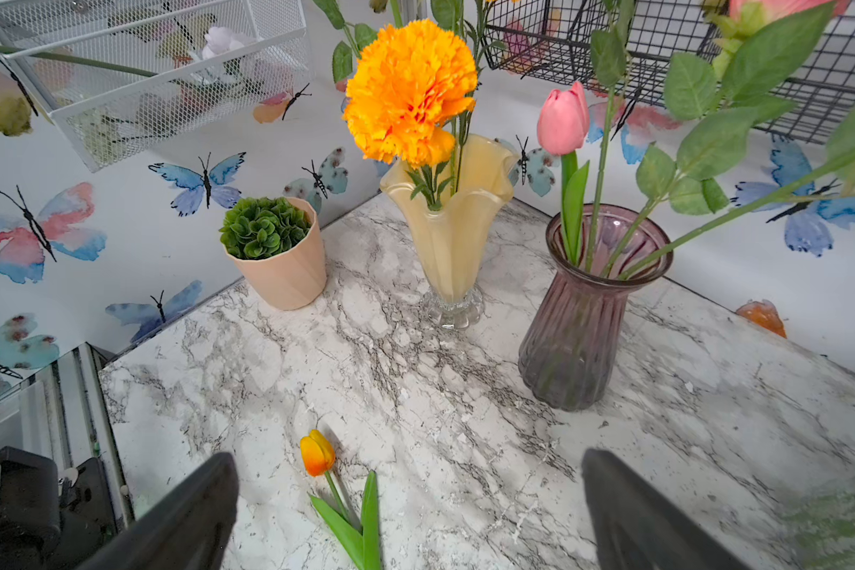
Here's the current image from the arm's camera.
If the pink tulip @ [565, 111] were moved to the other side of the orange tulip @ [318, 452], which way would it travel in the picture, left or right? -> left
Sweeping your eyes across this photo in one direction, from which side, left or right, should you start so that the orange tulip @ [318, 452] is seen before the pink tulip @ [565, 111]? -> left
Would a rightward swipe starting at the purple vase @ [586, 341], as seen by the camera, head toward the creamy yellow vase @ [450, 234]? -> no
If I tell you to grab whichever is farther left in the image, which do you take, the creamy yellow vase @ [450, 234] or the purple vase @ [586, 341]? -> the creamy yellow vase
